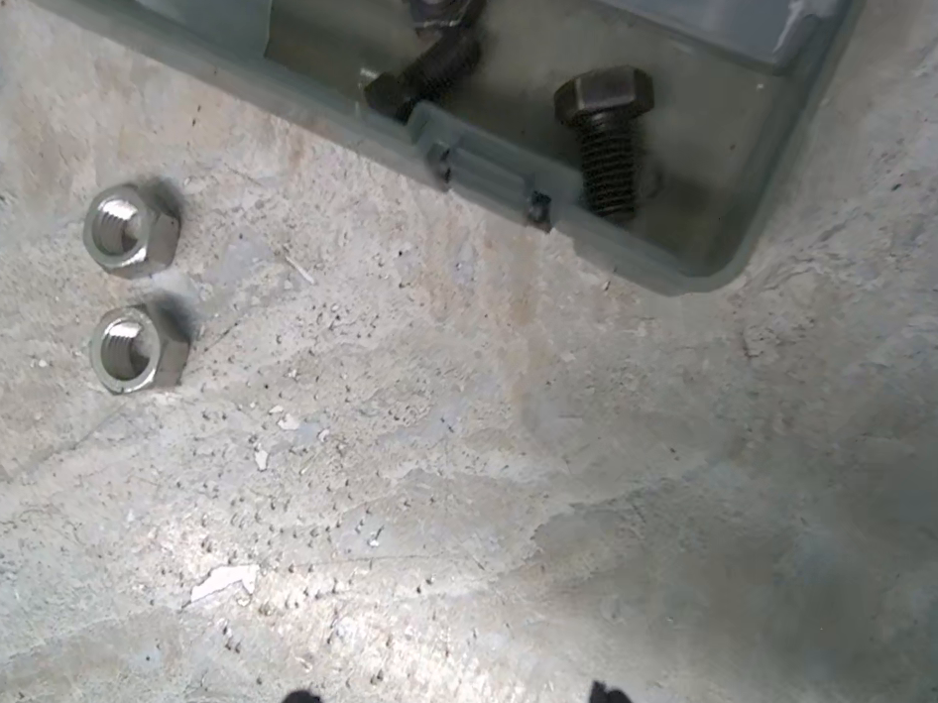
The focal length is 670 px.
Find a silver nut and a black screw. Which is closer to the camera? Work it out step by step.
Silver nut: pixel (142, 348), depth ~ 19.9 cm
Black screw: pixel (394, 92), depth ~ 17.9 cm
Depths: 17.9 < 19.9
Closer to the camera: black screw
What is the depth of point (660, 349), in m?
0.18
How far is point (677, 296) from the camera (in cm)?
17.8
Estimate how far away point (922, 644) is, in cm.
16.1
